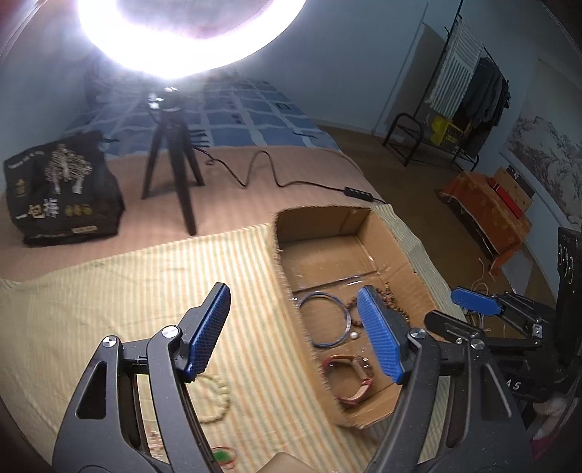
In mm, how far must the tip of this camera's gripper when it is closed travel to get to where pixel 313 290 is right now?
158

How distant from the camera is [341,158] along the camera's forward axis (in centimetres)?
59.0

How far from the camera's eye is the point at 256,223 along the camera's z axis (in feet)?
1.141

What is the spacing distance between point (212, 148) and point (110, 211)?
291mm

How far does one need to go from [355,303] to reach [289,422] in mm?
176

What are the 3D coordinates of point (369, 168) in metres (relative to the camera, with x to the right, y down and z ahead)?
(0.507, -0.403, 1.374)

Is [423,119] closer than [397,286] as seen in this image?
No

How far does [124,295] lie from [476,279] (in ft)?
4.652

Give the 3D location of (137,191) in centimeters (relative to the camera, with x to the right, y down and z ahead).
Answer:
(-27.7, -6.9, 33.0)

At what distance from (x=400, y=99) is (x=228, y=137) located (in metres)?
1.931

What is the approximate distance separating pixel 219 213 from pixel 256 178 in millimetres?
119

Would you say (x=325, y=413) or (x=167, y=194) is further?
(x=167, y=194)

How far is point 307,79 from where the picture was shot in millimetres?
1381

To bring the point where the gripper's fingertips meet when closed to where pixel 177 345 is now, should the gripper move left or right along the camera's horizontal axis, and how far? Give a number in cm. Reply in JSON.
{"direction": "left", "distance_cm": 4.3}

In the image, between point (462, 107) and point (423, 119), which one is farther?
point (423, 119)

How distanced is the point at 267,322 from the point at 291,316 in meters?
0.031

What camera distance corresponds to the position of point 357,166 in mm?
588

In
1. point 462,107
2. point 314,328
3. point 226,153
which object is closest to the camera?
point 314,328

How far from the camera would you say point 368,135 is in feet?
6.150

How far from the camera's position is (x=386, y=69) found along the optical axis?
4.664ft

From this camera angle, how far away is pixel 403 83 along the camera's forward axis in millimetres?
1548

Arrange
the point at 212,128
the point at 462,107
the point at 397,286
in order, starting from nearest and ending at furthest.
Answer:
1. the point at 397,286
2. the point at 212,128
3. the point at 462,107

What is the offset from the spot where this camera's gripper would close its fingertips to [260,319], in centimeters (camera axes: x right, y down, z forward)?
(-3.6, 6.8, 11.2)

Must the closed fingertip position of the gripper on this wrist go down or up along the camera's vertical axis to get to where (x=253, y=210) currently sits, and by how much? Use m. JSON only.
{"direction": "up", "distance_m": 0.066}

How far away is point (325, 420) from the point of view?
175mm

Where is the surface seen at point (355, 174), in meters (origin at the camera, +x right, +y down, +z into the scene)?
(0.166, -0.144, 0.555)

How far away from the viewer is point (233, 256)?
0.292m
